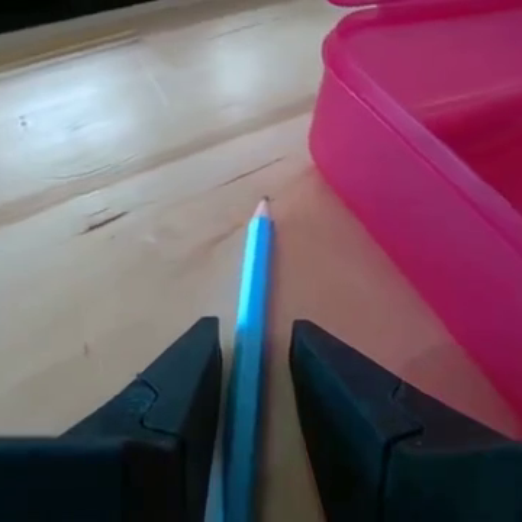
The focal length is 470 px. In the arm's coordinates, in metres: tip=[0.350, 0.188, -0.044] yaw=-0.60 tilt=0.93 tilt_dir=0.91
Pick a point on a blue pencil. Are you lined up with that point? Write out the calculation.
Blue pencil: at (251, 290)
Going straight down, the gripper lands at: (259, 346)
Error right in the image ≈ -0.002 m
Error up in the image ≈ 0.013 m
Image right, in the arm's axes = (cos(yaw), sin(yaw)) = (cos(-0.60), sin(-0.60)) = (0.825, -0.565)
Image up, in the arm's axes = (-sin(yaw), cos(yaw)) = (0.565, 0.825)
Move = error right × image right + error up × image up = -0.002 × (0.825, -0.565) + 0.013 × (0.565, 0.825) = (0.006, 0.012) m
New position = tip + move = (0.350, 0.188) + (0.006, 0.012) = (0.356, 0.200) m
Length of the move = √(0.006² + 0.012²) = 0.013 m
Lined up (within 0.02 m)? 0.013 < 0.02, so yes
